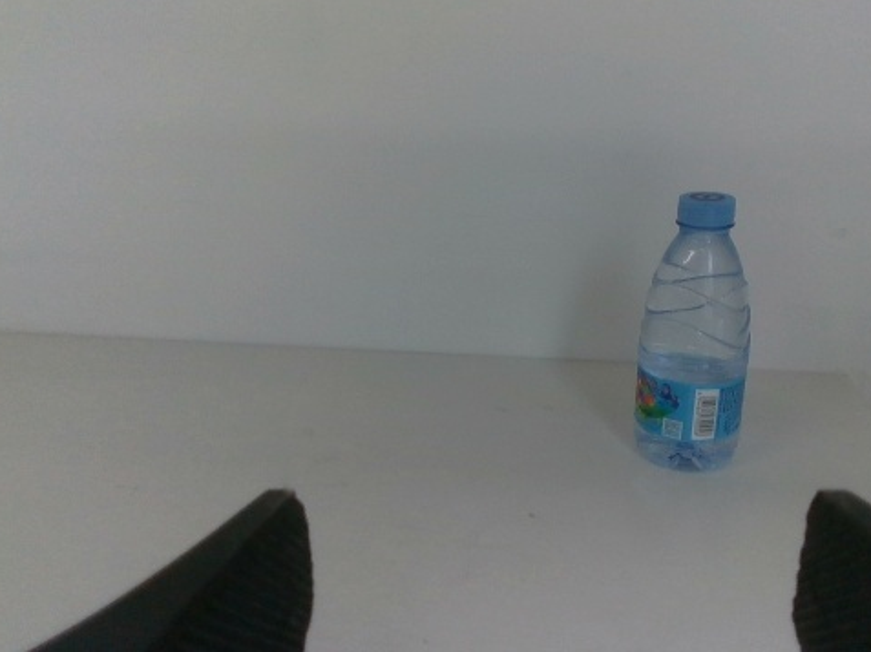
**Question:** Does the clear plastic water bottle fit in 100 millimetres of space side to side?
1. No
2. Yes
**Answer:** 2.

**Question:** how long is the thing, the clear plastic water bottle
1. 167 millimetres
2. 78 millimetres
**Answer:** 1.

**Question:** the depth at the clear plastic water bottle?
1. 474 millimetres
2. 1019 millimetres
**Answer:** 1.

